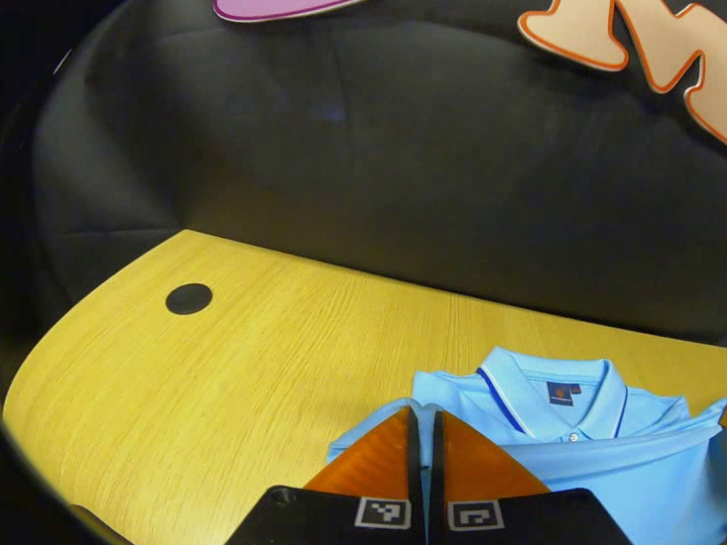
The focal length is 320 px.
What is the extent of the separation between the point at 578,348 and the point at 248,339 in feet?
1.135

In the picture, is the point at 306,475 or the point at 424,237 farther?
the point at 424,237

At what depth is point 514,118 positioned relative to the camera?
0.793ft

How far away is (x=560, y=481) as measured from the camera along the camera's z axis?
0.144 meters

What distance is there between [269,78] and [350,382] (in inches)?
13.79

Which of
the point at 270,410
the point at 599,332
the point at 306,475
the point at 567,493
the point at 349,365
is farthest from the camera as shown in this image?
the point at 599,332

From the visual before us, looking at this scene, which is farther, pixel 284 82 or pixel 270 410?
pixel 284 82

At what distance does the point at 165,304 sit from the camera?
0.283m

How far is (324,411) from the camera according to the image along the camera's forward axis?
0.209 metres

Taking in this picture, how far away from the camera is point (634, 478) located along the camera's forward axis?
0.129m

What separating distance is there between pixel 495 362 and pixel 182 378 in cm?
27.0

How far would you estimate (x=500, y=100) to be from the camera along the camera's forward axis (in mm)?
236

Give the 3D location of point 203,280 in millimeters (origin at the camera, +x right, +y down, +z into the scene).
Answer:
(-181, 8, 325)

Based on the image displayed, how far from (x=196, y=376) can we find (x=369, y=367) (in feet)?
0.477

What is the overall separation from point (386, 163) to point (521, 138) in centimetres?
13.7

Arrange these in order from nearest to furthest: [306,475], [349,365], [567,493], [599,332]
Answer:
[567,493]
[306,475]
[349,365]
[599,332]

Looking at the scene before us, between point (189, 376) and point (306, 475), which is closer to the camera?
point (306, 475)

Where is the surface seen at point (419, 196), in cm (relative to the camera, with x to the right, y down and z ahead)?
(5.5, -9.0, 31.6)

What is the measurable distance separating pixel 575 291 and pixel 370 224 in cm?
26.4

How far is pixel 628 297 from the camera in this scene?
30.1 cm

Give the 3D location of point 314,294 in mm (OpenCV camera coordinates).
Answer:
(-52, 26, 332)

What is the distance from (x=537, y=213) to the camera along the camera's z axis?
288mm

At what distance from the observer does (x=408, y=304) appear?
1.106 feet
